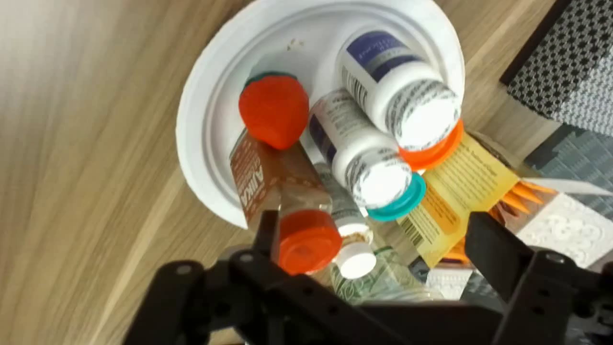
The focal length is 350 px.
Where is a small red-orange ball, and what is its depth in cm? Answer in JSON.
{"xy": [274, 108], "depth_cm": 20.9}
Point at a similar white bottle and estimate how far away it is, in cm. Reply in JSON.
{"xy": [354, 139], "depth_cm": 21.6}
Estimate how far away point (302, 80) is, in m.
0.245
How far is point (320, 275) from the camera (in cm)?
42.0
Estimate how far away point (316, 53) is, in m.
0.236
